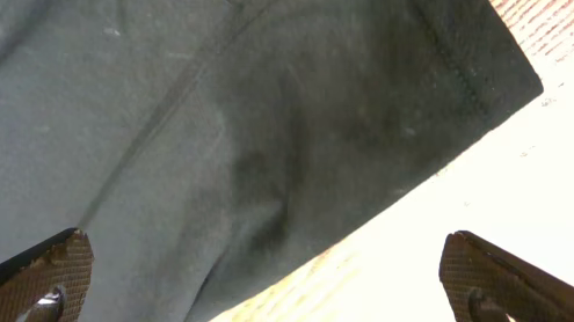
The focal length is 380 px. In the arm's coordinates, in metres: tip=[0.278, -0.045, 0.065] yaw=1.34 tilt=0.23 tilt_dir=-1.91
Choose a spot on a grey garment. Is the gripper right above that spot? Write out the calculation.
Grey garment: at (190, 97)
Where the gripper would land: (305, 126)
Error right in the image ≈ -0.052 m
Error up in the image ≈ 0.007 m
Image right, in the arm's axes = (cos(yaw), sin(yaw)) = (cos(1.34), sin(1.34)) = (0.229, 0.973)
Image up, in the arm's axes = (-sin(yaw), cos(yaw)) = (-0.973, 0.229)
Move = error right × image right + error up × image up = -0.052 × (0.229, 0.973) + 0.007 × (-0.973, 0.229) = (-0.019, -0.049) m
Target = tip + move = (0.278, -0.045) + (-0.019, -0.049) = (0.259, -0.094) m
Distance to move = √((-0.019)² + (-0.049)²) = 0.053 m
Lined up (within 0.02 m)? 0.053 ≥ 0.02, so no
